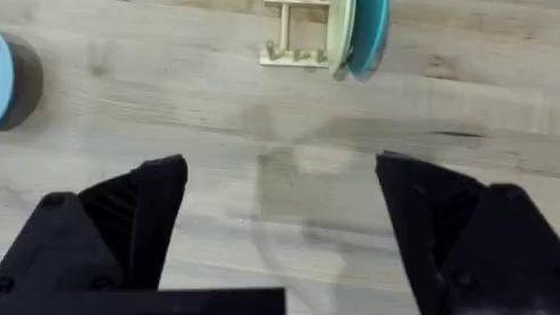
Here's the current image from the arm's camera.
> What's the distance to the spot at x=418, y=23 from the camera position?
454 mm
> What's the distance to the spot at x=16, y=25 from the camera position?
468 mm
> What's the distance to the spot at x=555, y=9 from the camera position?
449 mm
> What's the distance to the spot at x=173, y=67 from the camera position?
464 mm
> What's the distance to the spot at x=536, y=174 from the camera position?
455 mm
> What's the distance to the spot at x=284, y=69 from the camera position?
460 mm
